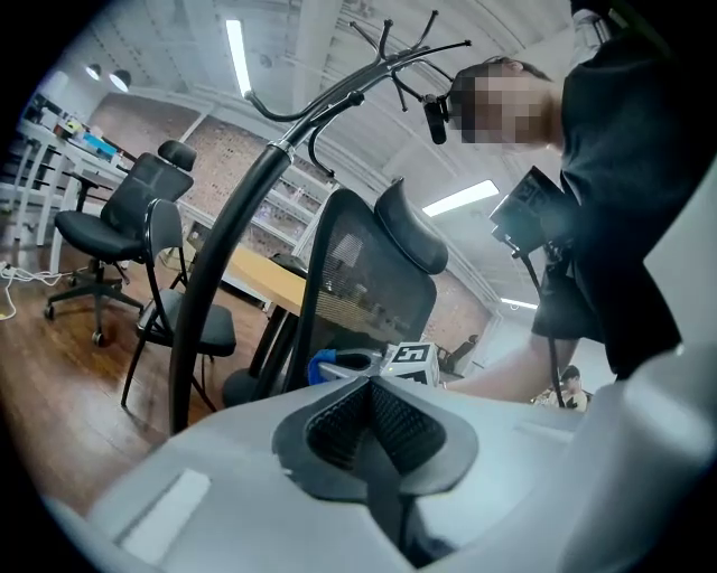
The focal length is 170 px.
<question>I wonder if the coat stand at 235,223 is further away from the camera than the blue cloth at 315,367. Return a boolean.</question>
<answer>false</answer>
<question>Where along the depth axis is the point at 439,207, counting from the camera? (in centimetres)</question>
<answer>208.8</answer>
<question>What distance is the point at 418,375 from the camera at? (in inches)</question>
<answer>7.9</answer>
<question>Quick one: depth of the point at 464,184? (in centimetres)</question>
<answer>198.7</answer>
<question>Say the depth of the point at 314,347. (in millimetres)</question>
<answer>316</answer>
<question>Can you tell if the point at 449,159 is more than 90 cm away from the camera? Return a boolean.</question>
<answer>true</answer>
